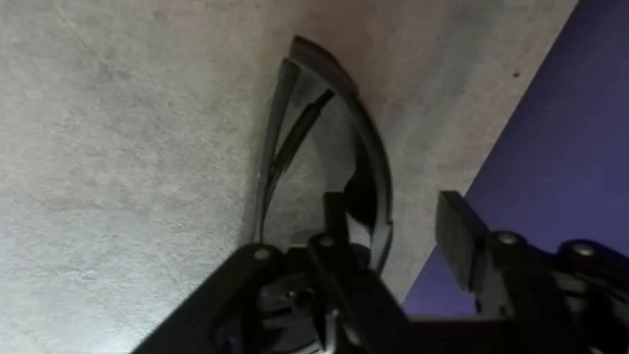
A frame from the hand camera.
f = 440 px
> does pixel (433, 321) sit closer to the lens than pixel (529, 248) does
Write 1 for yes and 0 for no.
1
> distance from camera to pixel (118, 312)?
17 centimeters
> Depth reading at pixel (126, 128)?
13 centimeters
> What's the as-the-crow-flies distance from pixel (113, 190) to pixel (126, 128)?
2 centimeters
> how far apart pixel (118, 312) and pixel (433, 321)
13 centimeters
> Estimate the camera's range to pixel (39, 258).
14 centimeters
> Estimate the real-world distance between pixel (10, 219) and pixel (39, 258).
2 centimeters
